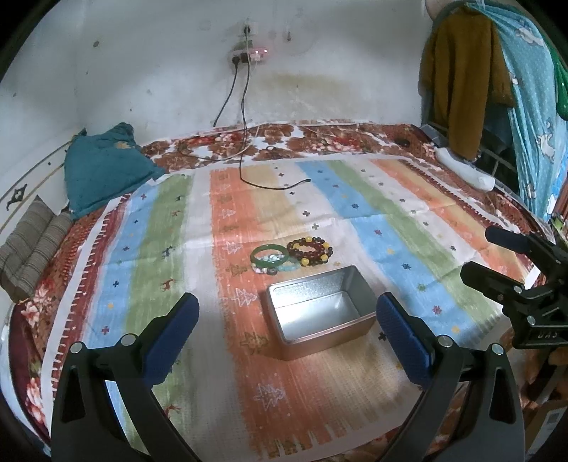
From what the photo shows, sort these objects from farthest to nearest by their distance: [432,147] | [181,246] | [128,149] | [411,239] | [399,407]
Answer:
[432,147] > [128,149] > [411,239] > [181,246] > [399,407]

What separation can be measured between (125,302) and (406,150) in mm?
1305

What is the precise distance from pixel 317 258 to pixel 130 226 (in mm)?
495

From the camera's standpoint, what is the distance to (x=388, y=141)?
101.9cm

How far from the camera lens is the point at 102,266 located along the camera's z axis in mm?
363

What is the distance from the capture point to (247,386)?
22.7 cm

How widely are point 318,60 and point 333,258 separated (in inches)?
39.96

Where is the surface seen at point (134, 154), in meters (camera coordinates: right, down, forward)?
(-0.618, -0.320, 0.678)

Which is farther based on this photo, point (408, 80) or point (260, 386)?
point (408, 80)

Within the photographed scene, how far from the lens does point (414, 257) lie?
425 mm

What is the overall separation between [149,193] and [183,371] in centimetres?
56.5

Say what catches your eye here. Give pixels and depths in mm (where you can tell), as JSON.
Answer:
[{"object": "dark red beaded bracelet", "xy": [309, 250]}, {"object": "striped cloth", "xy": [373, 227], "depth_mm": 496}, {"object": "open metal tin", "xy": [321, 313], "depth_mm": 323}, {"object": "green bangle", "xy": [269, 257]}]

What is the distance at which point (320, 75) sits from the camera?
35.32 inches

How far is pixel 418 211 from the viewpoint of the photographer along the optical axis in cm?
57.4

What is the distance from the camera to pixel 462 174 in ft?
2.64

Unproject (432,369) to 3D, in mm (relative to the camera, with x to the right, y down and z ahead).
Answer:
(51, 47, 53)

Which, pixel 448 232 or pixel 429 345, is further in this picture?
pixel 448 232

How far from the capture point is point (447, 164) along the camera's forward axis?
2.932 ft
